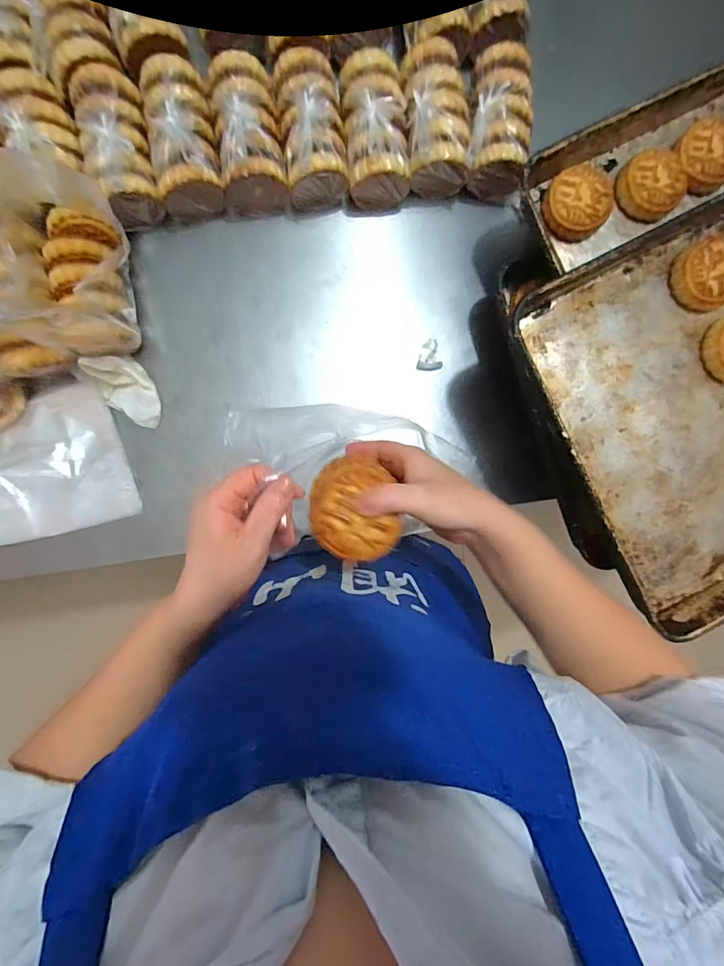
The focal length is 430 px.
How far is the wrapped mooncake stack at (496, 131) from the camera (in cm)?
56.9
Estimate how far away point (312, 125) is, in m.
0.501
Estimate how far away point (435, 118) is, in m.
0.520
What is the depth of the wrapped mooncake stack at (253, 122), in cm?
53.2
